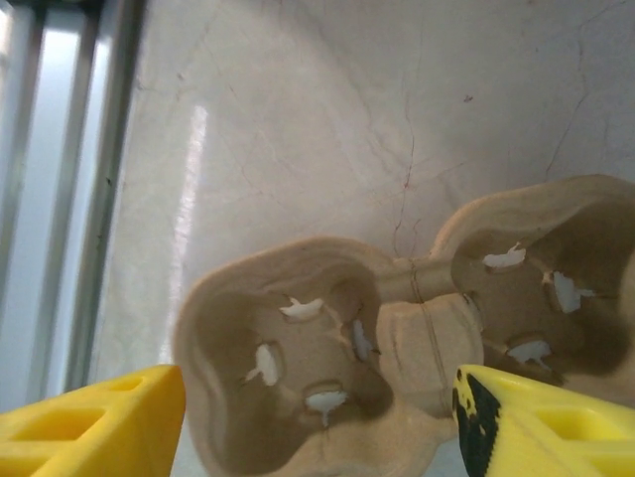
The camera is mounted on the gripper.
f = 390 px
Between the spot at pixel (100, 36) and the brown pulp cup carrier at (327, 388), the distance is 22.2 cm.
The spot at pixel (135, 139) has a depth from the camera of 20.7 cm.
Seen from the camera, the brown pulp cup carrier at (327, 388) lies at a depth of 19.5 cm.
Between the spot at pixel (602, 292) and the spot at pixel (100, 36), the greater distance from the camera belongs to the spot at pixel (100, 36).
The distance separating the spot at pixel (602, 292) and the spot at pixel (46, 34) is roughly 31.3 cm.
